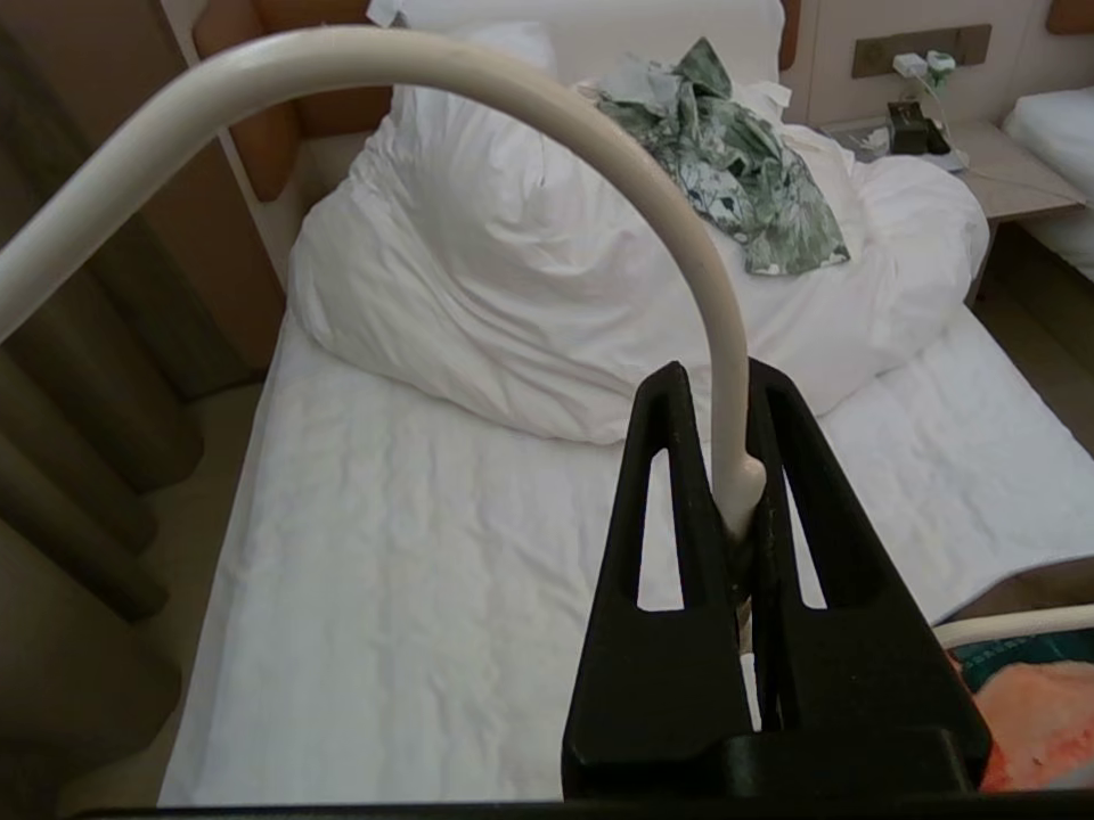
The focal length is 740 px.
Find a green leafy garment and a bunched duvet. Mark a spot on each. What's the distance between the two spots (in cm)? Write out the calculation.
Green leafy garment: at (735, 160), depth ≈ 96.5 cm
Bunched duvet: at (513, 286), depth ≈ 100.5 cm
Gap across the image ≈ 33.8 cm
Depth gap = 100.5 - 96.5 = 4.0 cm
Straight-line distance = sqrt(gap across the image^2 + depth gap^2) = sqrt(33.8^2 + 4.0^2) = 34.0 cm
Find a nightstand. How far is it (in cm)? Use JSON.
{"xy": [1012, 178], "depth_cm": 174.6}
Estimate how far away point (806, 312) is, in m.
1.02
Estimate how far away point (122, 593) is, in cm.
147.1
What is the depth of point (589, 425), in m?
1.06
